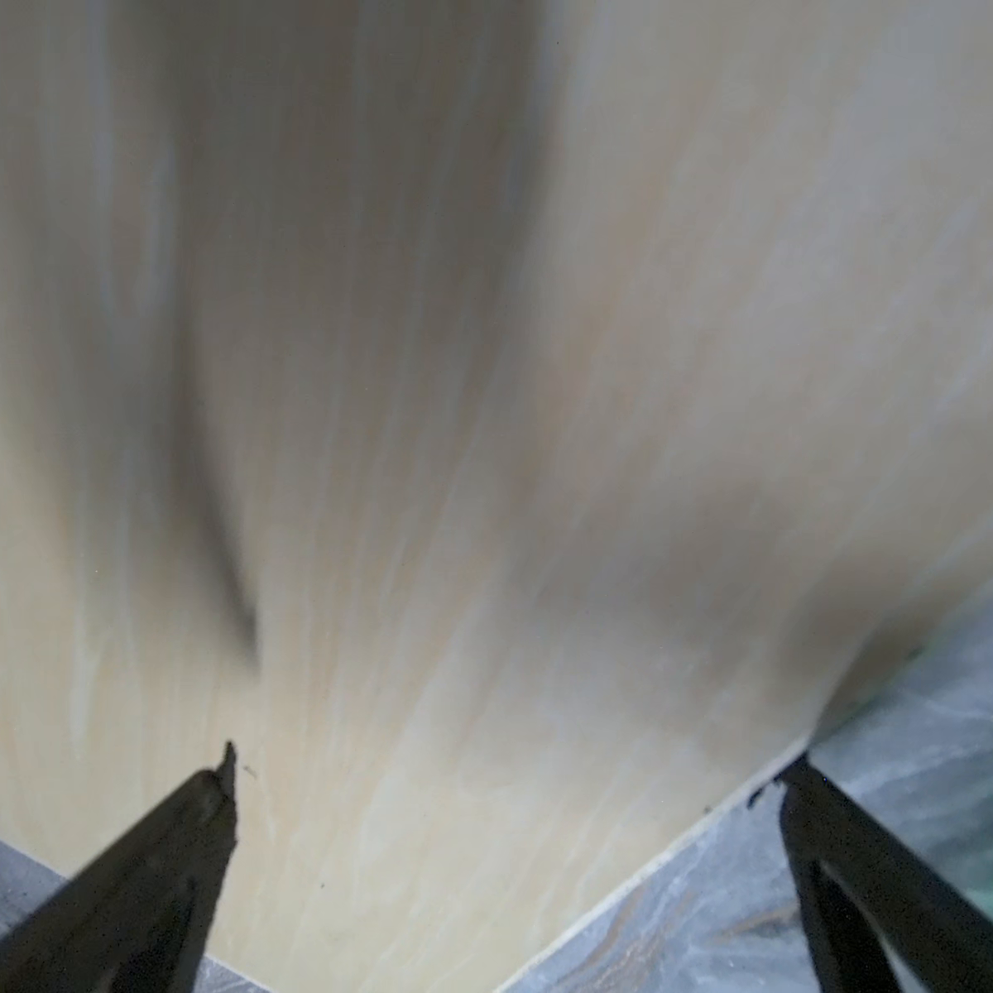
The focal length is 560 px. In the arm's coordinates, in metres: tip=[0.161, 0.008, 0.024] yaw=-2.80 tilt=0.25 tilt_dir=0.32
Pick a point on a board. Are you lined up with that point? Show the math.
Board: at (446, 398)
Spot straight below the gripper: (536, 724)
Error right in the image ≈ -0.015 m
Error up in the image ≈ 0.062 m
Image right, in the arm's axes = (cos(yaw), sin(yaw)) = (cos(-2.80), sin(-2.80)) = (-0.942, -0.335)
Image up, in the arm's axes = (-sin(yaw), cos(yaw)) = (0.335, -0.942)
Move = error right × image right + error up × image up = -0.015 × (-0.942, -0.335) + 0.062 × (0.335, -0.942) = (0.035, -0.053) m
Goal = tip + move = (0.161, 0.008) + (0.035, -0.053) = (0.196, -0.045) m
Distance to move = √(0.035² + (-0.053)²) = 0.064 m
Lined up (within 0.02 m)? 0.064 ≥ 0.02, so no
